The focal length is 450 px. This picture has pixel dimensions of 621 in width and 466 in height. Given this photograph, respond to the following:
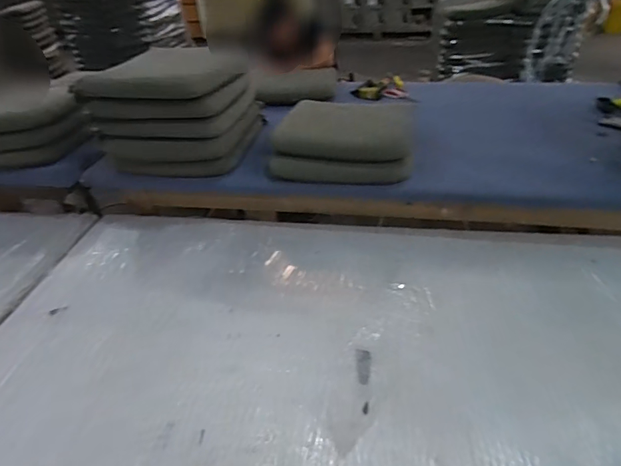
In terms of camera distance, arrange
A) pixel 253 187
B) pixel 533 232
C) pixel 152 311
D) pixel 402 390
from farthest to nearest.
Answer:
pixel 253 187, pixel 533 232, pixel 152 311, pixel 402 390

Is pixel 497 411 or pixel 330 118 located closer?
pixel 497 411

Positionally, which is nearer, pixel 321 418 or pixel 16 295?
pixel 321 418

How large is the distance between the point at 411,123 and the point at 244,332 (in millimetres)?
860

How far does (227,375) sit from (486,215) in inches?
34.74

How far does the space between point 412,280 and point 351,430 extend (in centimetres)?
44.3

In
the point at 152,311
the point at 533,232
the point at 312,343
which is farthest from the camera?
the point at 533,232

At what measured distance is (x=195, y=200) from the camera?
1.573 meters

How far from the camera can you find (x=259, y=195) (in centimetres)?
154.4

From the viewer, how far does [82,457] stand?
0.853m

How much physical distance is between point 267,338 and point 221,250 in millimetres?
396

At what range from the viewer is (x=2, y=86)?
2277 mm

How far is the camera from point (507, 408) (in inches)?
34.60

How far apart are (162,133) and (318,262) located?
66.0 cm

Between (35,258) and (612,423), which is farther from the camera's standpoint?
(35,258)

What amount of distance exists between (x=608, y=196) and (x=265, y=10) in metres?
1.795

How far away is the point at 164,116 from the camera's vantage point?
4.585ft

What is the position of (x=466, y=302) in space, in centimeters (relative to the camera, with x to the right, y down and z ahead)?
(39.1, 17.5, 111.9)

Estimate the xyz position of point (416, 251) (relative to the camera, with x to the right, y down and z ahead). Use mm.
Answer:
(301, 54, 1267)

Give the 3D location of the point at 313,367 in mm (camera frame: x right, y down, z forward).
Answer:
(7, 299, 990)

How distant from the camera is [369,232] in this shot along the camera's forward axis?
136.4cm

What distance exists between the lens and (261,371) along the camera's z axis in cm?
99.6

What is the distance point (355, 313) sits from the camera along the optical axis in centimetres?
109.0
